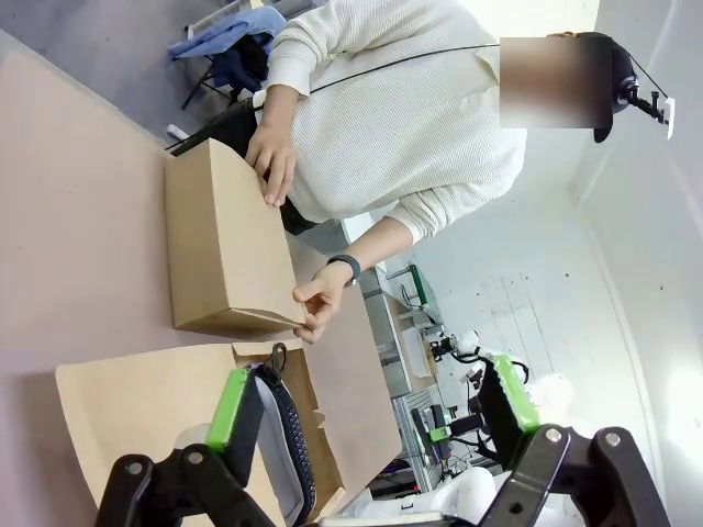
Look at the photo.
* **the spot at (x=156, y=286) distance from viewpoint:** 43.6 centimeters.
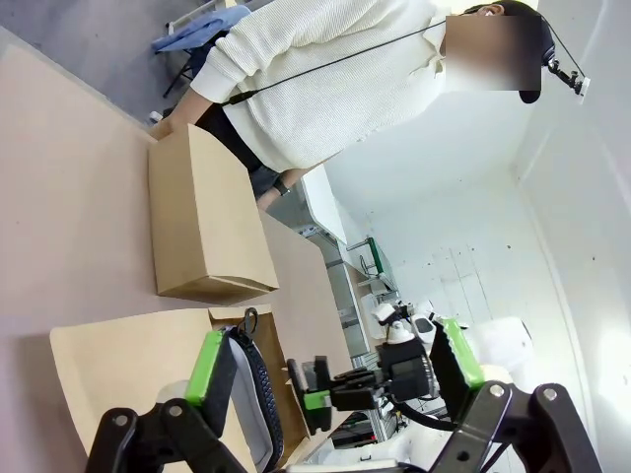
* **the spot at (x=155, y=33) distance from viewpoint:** 206.1 centimeters.
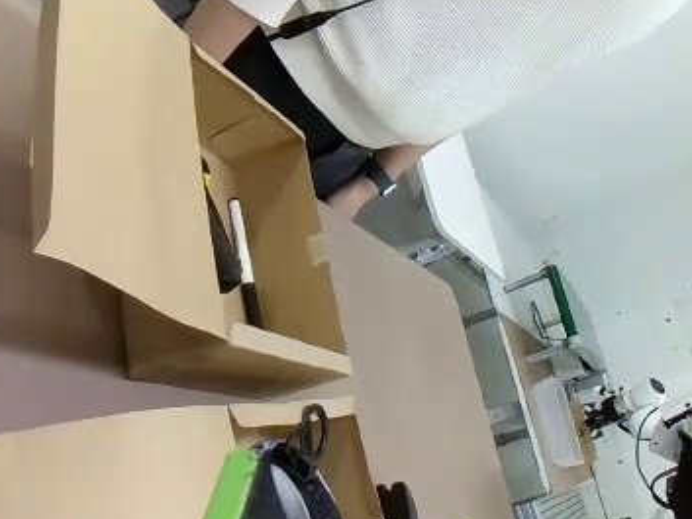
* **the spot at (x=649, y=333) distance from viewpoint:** 337.3 centimeters.
